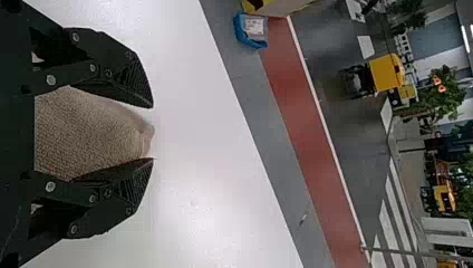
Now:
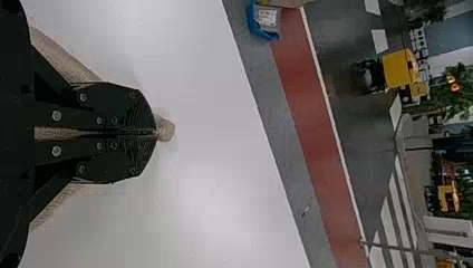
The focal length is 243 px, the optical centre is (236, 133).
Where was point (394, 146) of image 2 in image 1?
[387, 149]
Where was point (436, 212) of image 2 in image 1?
[434, 213]
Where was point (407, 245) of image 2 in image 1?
[408, 247]
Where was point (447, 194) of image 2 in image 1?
[443, 194]
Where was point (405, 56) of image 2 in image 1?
[391, 60]
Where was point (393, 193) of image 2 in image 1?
[389, 196]
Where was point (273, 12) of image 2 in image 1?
[260, 21]
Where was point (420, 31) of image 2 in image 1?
[403, 37]
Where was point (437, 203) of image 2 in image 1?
[434, 204]
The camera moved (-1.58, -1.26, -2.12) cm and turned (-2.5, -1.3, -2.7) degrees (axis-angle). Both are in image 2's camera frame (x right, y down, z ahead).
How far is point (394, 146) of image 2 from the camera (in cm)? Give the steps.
In image 1: (387, 149)
Lens distortion: small
With the camera's turn undone = (387, 149) rotated by (2.5, 1.3, 2.7) degrees = (394, 146)
Shift in x = 394 - 394 = 0 px, too small to triangulate
Depth by eye ~ 545.4 cm
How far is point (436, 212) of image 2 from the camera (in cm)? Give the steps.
In image 1: (434, 213)
Lens distortion: small
With the camera's turn undone = (434, 213) rotated by (2.5, 1.3, 2.7) degrees = (437, 212)
Shift in x = 437 - 436 = 1 px, too small to triangulate
Depth by eye ~ 709.3 cm
